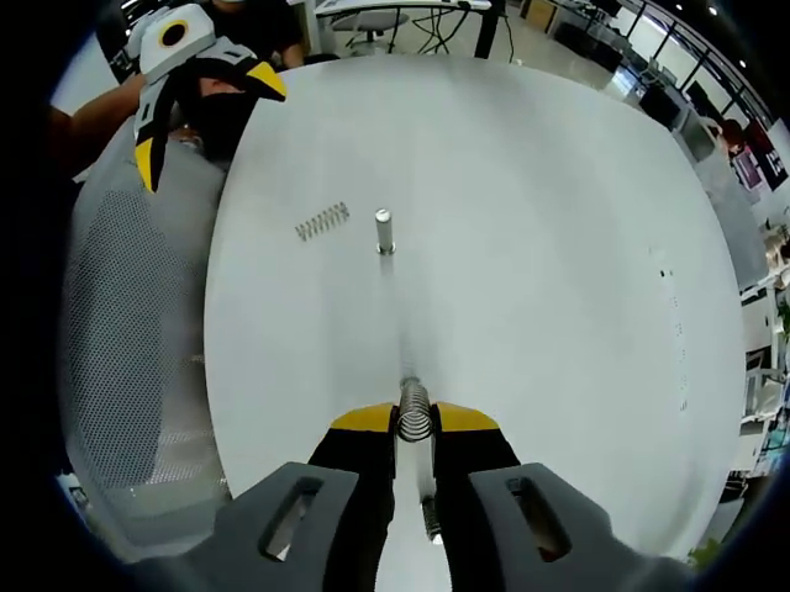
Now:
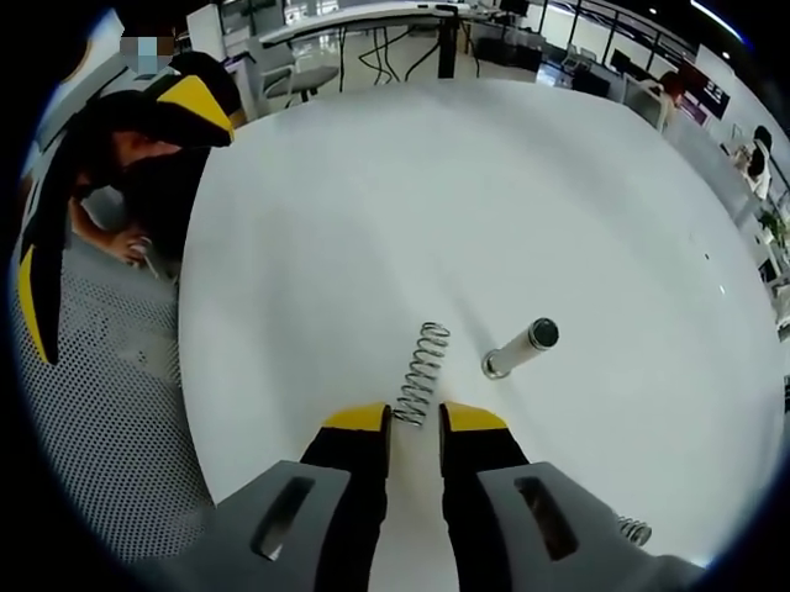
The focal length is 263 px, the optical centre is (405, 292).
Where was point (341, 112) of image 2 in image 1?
[371, 75]
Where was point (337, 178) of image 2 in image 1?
[346, 125]
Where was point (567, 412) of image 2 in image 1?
[423, 295]
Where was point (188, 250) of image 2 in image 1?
[238, 154]
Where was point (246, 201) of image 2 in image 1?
[284, 129]
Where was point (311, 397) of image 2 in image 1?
[285, 241]
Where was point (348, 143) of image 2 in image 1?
[364, 102]
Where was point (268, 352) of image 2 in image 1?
[272, 215]
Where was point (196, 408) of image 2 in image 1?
[220, 243]
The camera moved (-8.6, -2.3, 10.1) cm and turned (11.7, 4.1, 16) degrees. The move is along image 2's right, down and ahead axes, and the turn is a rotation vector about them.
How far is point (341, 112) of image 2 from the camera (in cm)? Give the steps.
Match in image 1: (371, 75)
Lens distortion: too large to triangulate
Depth by eye ≈ 27.7 cm
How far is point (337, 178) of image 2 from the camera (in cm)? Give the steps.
Match in image 1: (346, 125)
Lens distortion: too large to triangulate
Depth by eye ≈ 20.5 cm
